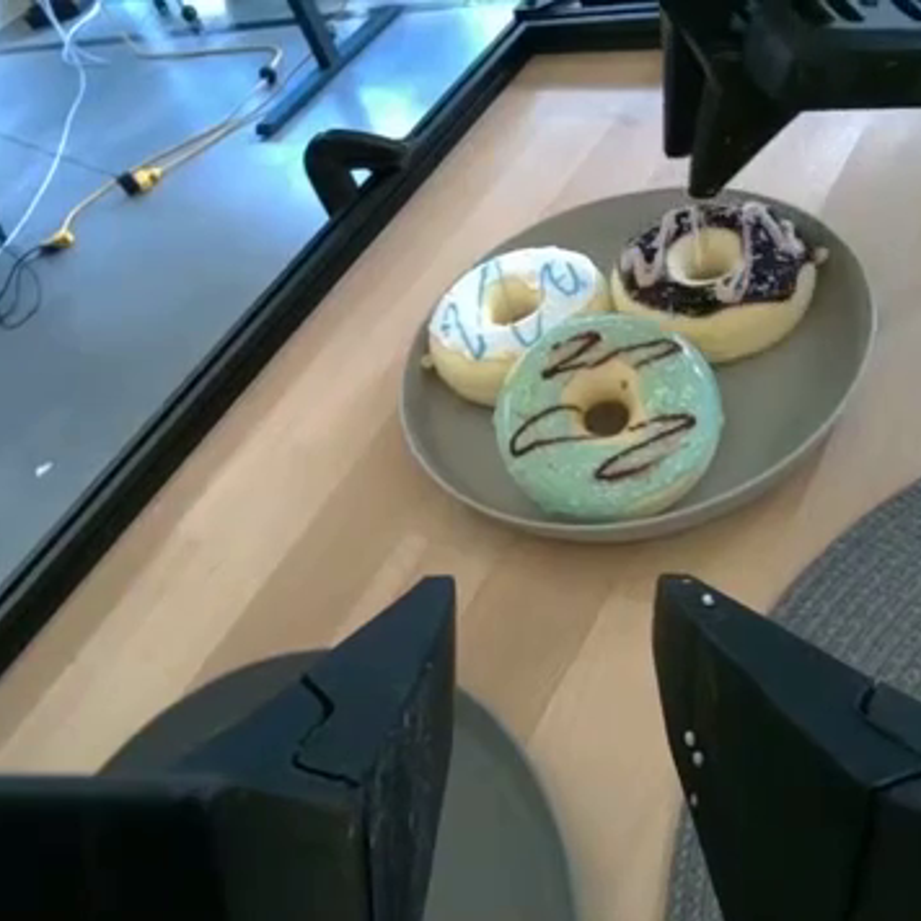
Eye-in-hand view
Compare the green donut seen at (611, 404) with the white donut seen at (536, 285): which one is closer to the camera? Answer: The green donut.
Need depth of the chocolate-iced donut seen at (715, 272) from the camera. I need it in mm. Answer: 345 millimetres.
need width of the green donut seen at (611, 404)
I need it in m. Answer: 0.081 metres.
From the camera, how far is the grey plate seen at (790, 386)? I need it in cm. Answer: 32.0 centimetres.
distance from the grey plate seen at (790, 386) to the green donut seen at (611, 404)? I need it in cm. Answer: 6.9 centimetres.
